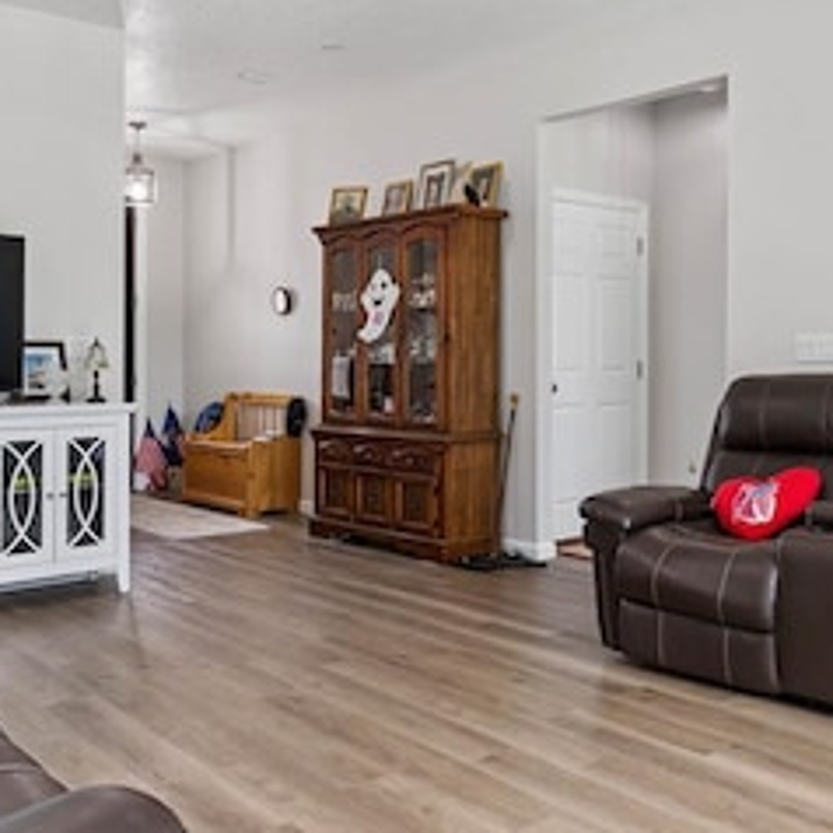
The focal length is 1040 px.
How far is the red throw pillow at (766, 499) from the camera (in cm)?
357.8
